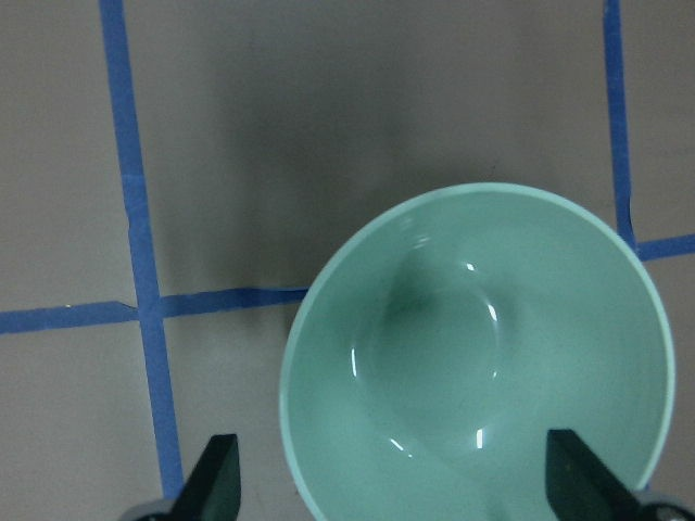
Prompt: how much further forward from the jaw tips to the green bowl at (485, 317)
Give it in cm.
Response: about 8.6cm

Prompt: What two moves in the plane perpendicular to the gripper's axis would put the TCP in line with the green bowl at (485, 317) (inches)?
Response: right 2.1in / up 0.8in

